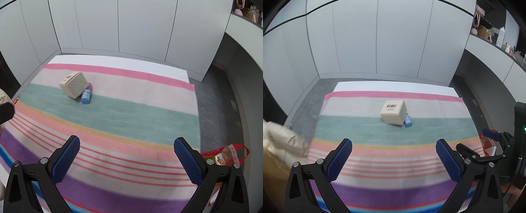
Question: Checking: how far is pixel (168, 39) from my camera right now? Tell me briefly.
Answer: It's 798 mm away.

Question: Checking: how far is pixel (49, 39) from my camera right now? Tell me briefly.
Answer: It's 943 mm away.

Question: Checking: how far is the striped cloth @ (125, 117) from my camera right now? Tell me briefly.
Answer: It's 238 mm away.

Question: Checking: how far is pixel (204, 42) from my camera right now? Tell me briefly.
Answer: It's 685 mm away.

Question: Checking: how far is pixel (53, 74) from my camera right now? Tell me briefly.
Answer: It's 310 mm away.

Question: Checking: how far is pixel (42, 50) from my camera right now? Tell me briefly.
Answer: It's 913 mm away.

Question: Can you estimate how far pixel (204, 103) is from the striped cloth @ (125, 117)? Tell me briefly.
Answer: The distance is about 913 mm.

